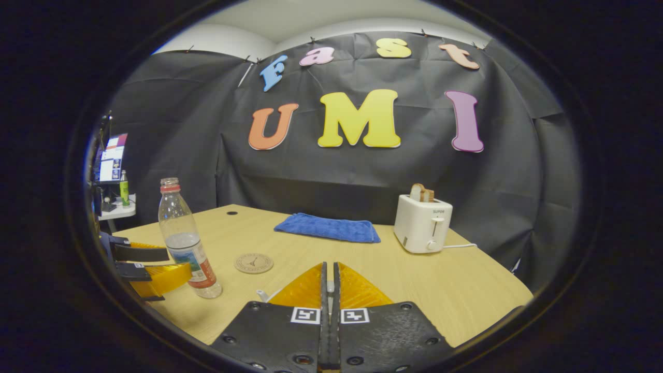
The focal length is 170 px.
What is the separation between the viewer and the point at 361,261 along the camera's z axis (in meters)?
0.39

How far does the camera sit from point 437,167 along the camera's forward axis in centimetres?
53.7

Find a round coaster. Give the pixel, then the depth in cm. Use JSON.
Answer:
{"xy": [254, 263], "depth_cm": 31.6}

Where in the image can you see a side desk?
[116, 210]

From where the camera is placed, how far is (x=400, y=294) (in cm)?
23.9

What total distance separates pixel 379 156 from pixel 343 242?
39.4cm

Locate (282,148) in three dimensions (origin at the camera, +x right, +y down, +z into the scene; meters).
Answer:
(-0.262, -0.242, 0.779)

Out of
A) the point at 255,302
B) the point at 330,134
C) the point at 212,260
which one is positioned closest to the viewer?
the point at 255,302

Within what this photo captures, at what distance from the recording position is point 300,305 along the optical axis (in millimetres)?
75

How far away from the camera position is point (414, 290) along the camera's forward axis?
24.5 cm

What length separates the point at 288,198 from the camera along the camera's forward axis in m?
0.77

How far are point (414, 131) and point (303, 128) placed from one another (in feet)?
1.67

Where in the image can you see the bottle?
(186, 243)

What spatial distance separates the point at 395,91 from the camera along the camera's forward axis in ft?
1.84

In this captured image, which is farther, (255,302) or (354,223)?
(354,223)

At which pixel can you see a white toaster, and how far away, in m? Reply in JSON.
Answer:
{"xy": [422, 223], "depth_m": 0.388}

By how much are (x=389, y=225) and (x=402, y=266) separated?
32.5 centimetres

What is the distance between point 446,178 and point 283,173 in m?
0.72

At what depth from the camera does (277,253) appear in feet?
1.29

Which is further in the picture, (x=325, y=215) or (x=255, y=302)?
(x=325, y=215)

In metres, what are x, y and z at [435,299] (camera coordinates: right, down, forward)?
(0.190, 0.231, 0.198)

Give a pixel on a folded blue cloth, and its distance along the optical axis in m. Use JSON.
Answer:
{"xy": [326, 228], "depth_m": 0.566}
